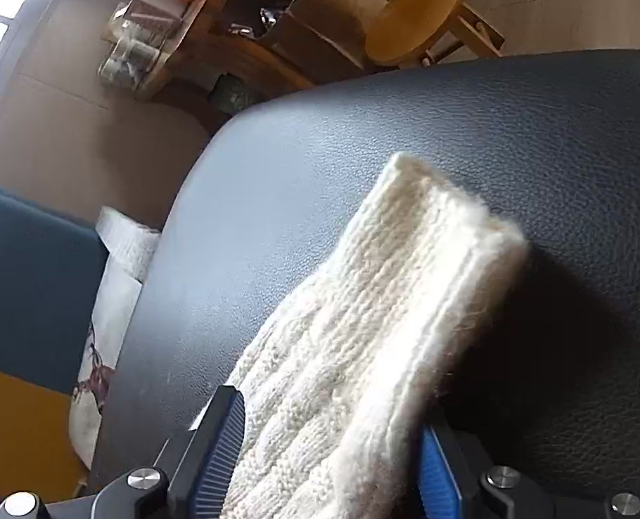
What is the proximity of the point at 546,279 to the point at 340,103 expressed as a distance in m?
0.161

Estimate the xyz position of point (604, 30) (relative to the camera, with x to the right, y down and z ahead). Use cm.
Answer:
(55.5, -45.8, 62.6)

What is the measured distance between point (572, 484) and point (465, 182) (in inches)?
4.10

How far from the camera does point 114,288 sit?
0.755 metres

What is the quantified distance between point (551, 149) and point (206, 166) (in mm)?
315

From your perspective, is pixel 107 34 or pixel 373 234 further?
pixel 107 34

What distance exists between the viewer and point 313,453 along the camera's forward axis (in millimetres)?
142

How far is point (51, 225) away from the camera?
0.830m

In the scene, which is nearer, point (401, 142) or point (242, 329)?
point (401, 142)

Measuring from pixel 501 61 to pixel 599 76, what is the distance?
0.150 ft

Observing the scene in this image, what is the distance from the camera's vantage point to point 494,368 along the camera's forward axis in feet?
0.378

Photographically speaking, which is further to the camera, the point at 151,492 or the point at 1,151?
the point at 1,151

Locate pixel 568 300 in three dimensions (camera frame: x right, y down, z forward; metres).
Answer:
(0.068, 0.011, 0.104)

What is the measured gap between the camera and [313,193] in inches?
8.71

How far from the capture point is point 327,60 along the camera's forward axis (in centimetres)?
86.9

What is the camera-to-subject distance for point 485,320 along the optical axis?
110 millimetres

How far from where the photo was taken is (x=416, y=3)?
2.511ft
